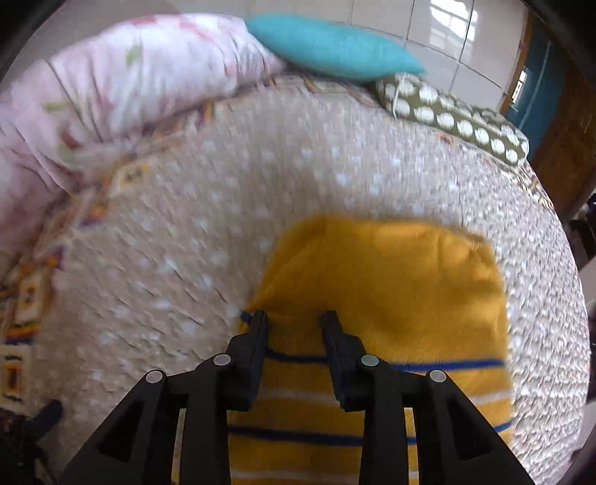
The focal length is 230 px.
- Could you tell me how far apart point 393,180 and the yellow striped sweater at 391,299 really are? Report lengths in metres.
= 0.176
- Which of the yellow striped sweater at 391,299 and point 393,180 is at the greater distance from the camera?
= point 393,180
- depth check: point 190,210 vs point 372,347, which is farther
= point 190,210
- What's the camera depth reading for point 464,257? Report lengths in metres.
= 0.153
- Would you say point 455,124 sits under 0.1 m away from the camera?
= no
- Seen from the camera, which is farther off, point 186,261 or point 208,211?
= point 208,211
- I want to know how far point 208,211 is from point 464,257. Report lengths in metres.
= 0.235
